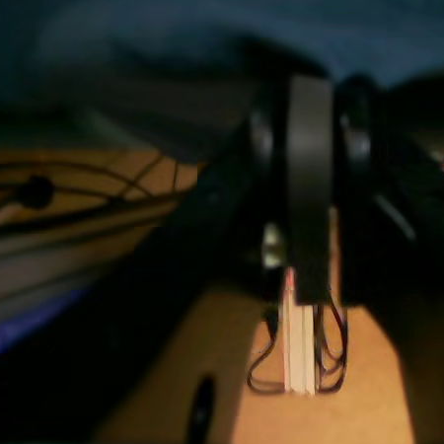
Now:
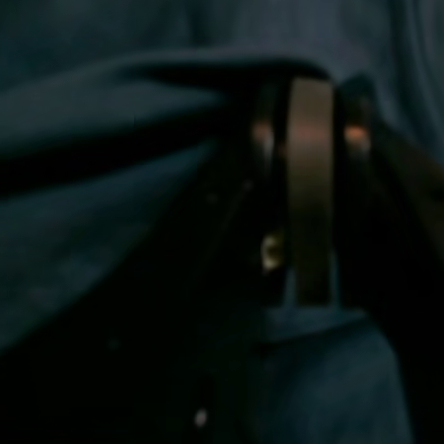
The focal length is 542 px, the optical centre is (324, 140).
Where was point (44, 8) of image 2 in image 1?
out of view
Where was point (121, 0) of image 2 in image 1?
out of view
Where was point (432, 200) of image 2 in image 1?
on the gripper
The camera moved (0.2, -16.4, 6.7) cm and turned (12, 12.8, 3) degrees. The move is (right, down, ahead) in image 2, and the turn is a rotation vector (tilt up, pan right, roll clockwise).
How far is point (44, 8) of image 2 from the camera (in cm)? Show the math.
In image 1: out of view, so can't triangulate
Estimated depth ≈ 14.9 cm
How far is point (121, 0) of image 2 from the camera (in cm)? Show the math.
In image 1: out of view, so can't triangulate
Estimated depth ≈ 15.1 cm
